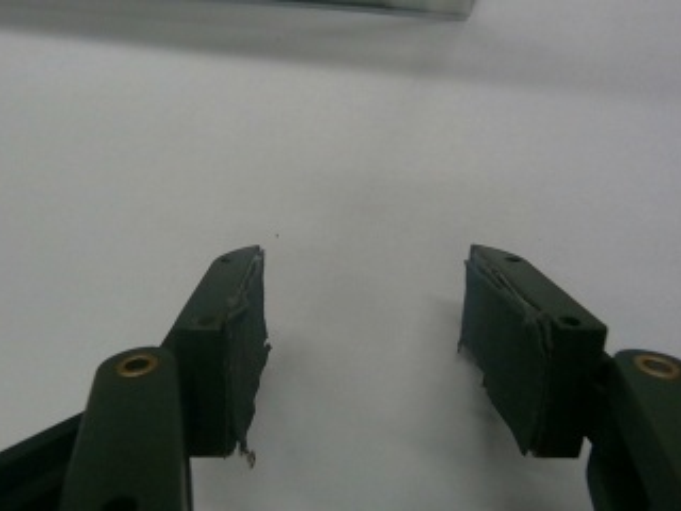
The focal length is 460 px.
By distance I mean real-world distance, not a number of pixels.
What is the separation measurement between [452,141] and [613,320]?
0.236ft

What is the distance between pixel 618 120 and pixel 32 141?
21.4 centimetres

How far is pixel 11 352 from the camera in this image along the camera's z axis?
12.7cm

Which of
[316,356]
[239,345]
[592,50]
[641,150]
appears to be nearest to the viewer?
[239,345]

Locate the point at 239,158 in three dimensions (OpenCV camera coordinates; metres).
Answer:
(-0.035, -0.034, 0.159)

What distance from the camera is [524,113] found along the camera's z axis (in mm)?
156

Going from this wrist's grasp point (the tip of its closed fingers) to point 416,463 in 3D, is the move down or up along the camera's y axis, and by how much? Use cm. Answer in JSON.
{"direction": "down", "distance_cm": 3.9}

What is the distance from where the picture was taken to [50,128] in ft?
0.601

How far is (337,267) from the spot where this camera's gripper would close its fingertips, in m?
0.019

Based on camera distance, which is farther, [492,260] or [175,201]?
[175,201]

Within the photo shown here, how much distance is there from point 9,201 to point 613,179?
201 millimetres

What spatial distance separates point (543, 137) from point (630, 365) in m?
0.102

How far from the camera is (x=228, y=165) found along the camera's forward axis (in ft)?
0.519

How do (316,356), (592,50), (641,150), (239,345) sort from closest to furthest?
1. (239,345)
2. (316,356)
3. (641,150)
4. (592,50)

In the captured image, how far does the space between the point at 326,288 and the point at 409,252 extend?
25 millimetres

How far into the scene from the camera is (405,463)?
0.101m

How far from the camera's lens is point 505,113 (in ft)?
0.514

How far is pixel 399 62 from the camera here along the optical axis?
0.584ft

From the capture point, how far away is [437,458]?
0.331ft

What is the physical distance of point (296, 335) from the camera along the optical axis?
0.395 feet

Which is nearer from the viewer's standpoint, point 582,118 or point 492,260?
point 492,260

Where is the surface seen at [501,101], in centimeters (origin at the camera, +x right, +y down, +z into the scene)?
(5.5, -5.3, 16.0)

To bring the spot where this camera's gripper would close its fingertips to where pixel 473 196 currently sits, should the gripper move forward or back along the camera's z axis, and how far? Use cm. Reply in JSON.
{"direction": "forward", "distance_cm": 2.6}

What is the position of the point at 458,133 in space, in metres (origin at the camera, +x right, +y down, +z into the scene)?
(0.039, -0.040, 0.154)

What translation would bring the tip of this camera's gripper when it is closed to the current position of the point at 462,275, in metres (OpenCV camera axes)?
(0.028, -0.001, 0.012)

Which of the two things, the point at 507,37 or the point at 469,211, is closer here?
the point at 469,211

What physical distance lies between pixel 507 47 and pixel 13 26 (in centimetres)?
24.7
